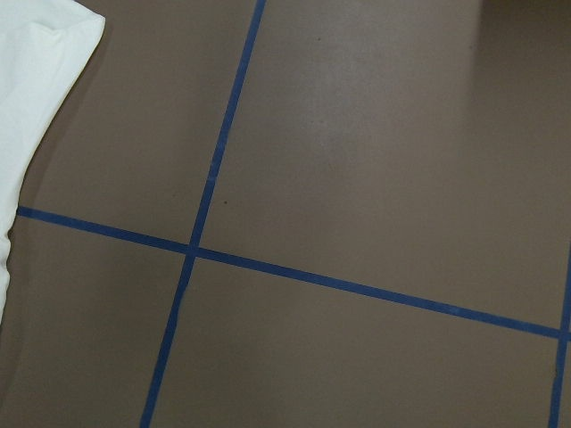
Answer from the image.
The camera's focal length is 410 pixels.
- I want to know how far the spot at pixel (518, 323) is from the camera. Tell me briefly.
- 43.3 cm or so.
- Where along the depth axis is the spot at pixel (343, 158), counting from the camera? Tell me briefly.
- Maybe 45.0 cm.
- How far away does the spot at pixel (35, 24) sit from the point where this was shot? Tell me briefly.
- I'd estimate 45.0 cm.
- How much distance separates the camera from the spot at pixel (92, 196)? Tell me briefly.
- The spot at pixel (92, 196) sits about 42.9 cm away.
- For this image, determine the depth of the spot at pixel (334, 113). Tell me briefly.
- I'd estimate 45.8 cm.
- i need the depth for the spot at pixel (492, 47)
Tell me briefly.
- Its depth is about 48.1 cm.
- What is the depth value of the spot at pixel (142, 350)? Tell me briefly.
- Its depth is about 40.8 cm.
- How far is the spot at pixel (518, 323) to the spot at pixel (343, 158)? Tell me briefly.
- Around 25.3 cm.
